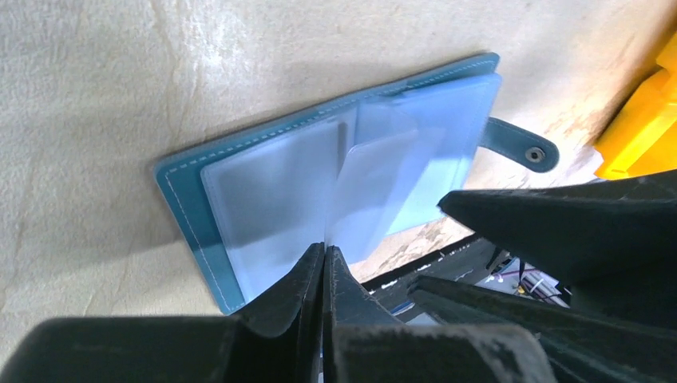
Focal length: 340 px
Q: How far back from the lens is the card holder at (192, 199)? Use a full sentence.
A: In this image, the depth of the card holder at (192, 199) is roughly 11.7 cm.
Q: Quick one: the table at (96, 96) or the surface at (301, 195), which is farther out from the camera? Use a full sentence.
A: Of the surface at (301, 195) and the table at (96, 96), the one sitting further away is the surface at (301, 195).
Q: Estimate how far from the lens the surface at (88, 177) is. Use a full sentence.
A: The surface at (88, 177) lies at roughly 9.6 cm from the camera.
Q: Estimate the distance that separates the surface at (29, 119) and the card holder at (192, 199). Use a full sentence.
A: distance from the surface at (29, 119) to the card holder at (192, 199) is roughly 4.7 cm
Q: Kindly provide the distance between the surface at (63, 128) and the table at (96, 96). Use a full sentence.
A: The distance of the surface at (63, 128) from the table at (96, 96) is about 1.2 cm.
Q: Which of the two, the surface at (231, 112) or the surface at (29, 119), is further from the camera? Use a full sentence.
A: Comparing the surface at (29, 119) and the surface at (231, 112), the more distant object is the surface at (231, 112).
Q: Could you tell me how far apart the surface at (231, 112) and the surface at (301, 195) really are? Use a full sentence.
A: In the real scene, the surface at (231, 112) and the surface at (301, 195) are separated by 5.0 cm, point to point.
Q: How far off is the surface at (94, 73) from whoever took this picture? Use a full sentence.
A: In camera coordinates, the surface at (94, 73) has a depth of 8.2 cm.
